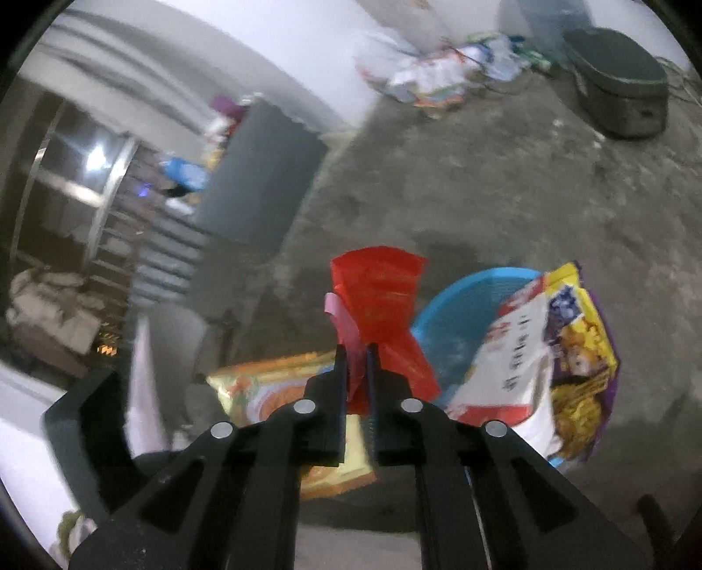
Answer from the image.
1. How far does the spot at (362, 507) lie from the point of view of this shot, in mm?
It's 498 mm away.
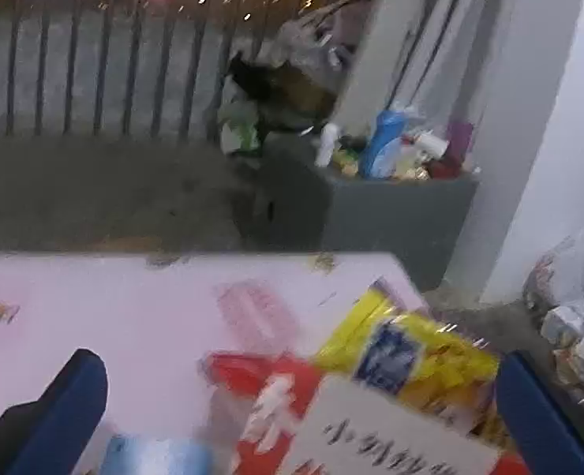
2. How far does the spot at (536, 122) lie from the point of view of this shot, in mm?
It's 1298 mm away.
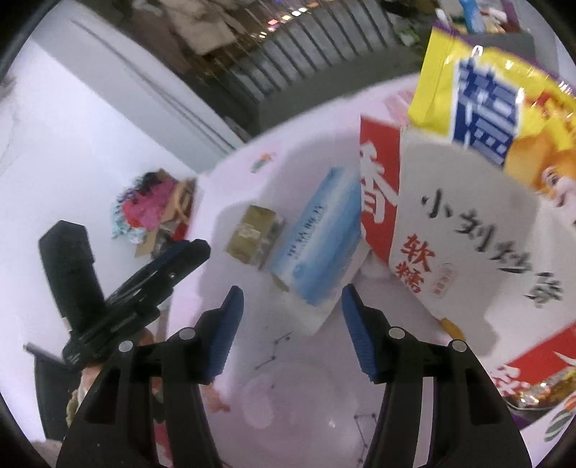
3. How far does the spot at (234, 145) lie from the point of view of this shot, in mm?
It's 1301 mm away.
